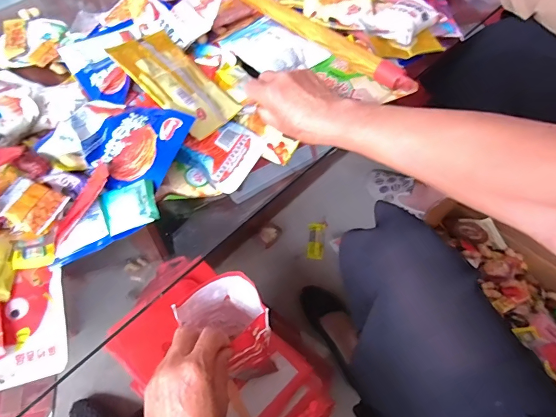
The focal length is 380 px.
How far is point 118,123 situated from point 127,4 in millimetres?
255

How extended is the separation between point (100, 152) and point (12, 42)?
0.30 meters

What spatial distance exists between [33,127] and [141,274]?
49.4cm

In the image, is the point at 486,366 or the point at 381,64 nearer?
the point at 486,366

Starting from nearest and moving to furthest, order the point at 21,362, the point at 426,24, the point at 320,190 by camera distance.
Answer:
the point at 21,362 → the point at 426,24 → the point at 320,190

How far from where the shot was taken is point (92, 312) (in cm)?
79.8

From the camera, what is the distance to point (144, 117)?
425 millimetres

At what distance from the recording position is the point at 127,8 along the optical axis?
0.56m

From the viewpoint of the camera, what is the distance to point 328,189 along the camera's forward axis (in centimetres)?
99.7

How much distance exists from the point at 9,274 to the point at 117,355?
0.26 metres

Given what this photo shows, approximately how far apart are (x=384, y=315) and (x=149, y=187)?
0.29 metres

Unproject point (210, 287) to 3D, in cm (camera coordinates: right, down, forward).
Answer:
(-8.2, 9.4, 44.5)

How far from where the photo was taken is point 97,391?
2.457ft

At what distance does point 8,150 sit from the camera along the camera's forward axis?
39.9cm

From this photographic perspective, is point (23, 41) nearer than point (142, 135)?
No

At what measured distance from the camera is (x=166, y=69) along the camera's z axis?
458 mm

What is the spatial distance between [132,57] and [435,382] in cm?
49.3

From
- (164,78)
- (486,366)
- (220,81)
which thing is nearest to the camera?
(486,366)

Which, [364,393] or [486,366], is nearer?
[486,366]

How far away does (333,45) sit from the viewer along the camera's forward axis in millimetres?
506

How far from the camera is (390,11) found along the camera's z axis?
56.0 centimetres

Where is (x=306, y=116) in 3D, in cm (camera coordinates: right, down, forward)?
(3.0, -10.2, 42.0)

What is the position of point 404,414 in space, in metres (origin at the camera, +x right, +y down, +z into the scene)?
(0.138, 0.227, 0.429)
